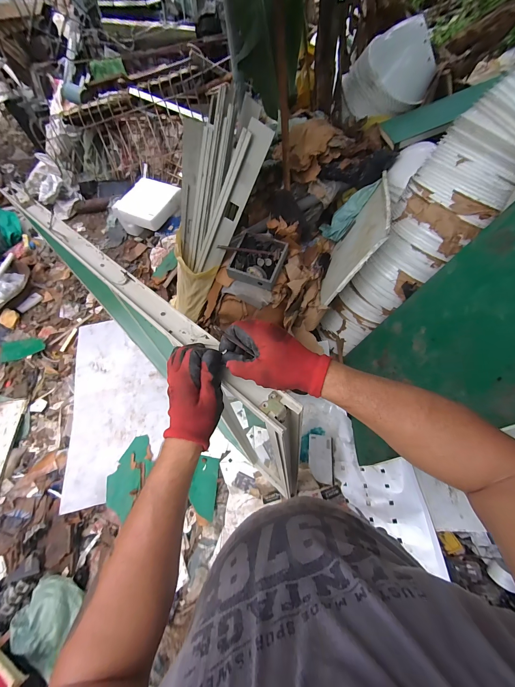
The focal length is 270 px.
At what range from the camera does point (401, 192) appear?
1.25 m

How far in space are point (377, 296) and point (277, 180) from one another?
30.14 inches

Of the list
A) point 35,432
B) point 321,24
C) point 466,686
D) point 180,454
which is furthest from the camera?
point 35,432

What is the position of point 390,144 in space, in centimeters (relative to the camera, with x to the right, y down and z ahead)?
(66.8, -99.9, 136.4)

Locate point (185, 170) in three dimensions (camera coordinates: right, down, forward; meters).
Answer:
(-0.325, -0.779, 1.225)

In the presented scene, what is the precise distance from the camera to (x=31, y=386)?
71.53 inches

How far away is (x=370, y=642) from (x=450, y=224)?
1232 mm

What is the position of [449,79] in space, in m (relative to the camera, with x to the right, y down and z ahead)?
(0.928, -1.277, 1.313)

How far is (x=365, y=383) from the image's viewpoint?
1.097ft

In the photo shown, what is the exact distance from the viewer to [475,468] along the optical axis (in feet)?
0.92

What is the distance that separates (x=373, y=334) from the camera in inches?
52.50

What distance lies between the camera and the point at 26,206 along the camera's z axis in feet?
2.56

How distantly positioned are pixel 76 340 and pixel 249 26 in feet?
7.12

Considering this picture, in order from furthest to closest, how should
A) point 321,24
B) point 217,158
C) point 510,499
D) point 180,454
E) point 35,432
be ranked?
point 35,432, point 321,24, point 217,158, point 180,454, point 510,499

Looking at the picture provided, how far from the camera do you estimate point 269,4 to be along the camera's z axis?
4.361 feet

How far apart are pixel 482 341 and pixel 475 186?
557mm

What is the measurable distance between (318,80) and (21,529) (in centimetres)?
275.4

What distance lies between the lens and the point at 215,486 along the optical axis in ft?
4.67

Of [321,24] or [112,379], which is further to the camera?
[112,379]

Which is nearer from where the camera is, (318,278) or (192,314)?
(318,278)

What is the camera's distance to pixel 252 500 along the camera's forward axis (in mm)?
1330

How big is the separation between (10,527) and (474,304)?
2.29 m

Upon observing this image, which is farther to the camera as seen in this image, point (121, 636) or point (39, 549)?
point (39, 549)
